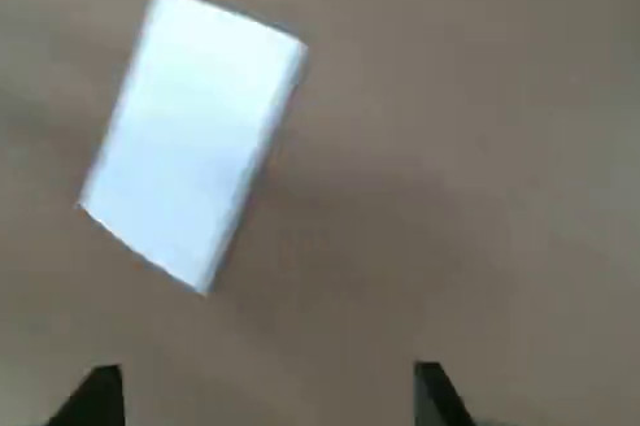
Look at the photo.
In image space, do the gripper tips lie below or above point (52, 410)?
Above
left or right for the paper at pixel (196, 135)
Left
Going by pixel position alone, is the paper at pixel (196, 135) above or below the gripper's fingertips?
Above
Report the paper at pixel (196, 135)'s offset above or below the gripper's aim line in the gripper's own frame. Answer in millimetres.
Up by 69 millimetres
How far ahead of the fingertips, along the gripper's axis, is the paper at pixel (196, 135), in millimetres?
268 millimetres
